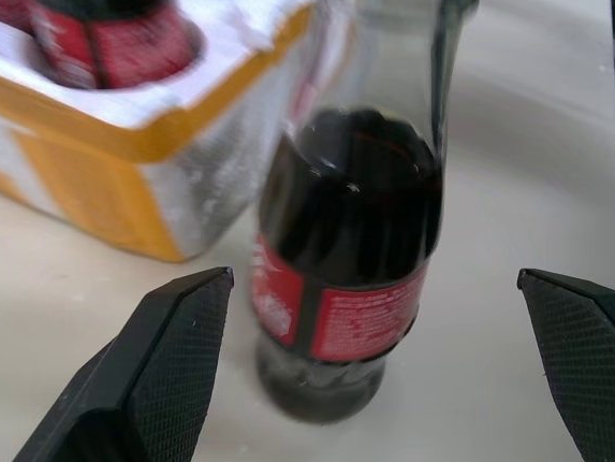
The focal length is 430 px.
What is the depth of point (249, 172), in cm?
23.0
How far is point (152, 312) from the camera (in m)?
0.072
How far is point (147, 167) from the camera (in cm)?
15.2
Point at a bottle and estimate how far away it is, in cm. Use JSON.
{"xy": [351, 205], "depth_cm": 10.0}
